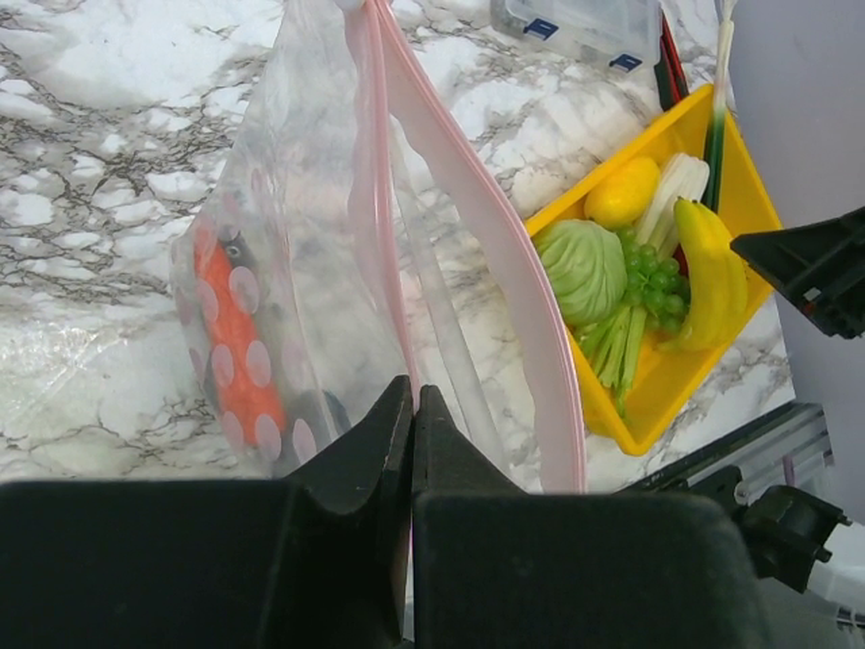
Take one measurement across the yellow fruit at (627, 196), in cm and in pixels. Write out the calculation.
Actual span ≈ 5.2 cm
Edge pixels: (608, 177), (643, 212)
Span in the image = √((643 − 608)² + (212 − 177)²) = 49 px
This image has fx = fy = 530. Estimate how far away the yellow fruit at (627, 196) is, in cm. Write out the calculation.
Distance = focal length × actual span / span in the image = 530 × 5.2 / 49 = 56.2 cm
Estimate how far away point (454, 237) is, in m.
0.494
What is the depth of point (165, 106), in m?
0.386
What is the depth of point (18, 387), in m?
0.333
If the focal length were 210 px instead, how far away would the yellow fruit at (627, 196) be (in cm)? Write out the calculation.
Distance = focal length × actual span / span in the image = 210 × 5.2 / 49 = 22.3 cm
